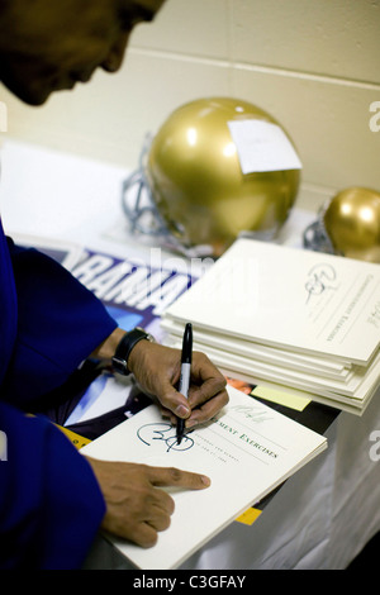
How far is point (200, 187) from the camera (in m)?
0.903
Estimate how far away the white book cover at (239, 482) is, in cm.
59.2
